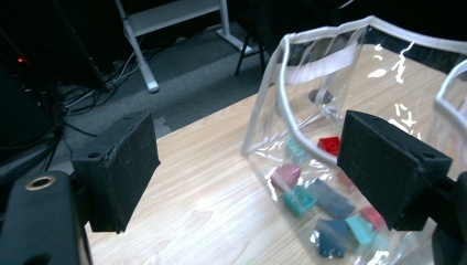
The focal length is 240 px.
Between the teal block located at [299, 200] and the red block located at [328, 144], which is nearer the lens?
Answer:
teal block
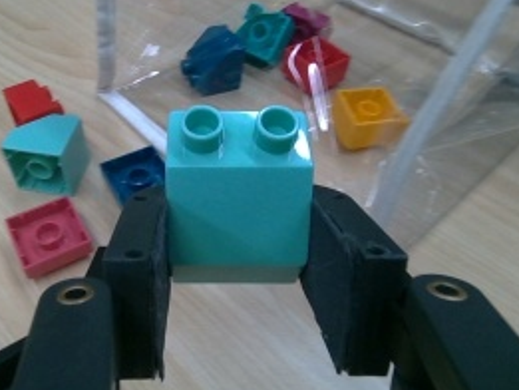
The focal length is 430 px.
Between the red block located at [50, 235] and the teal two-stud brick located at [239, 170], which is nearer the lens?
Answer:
teal two-stud brick
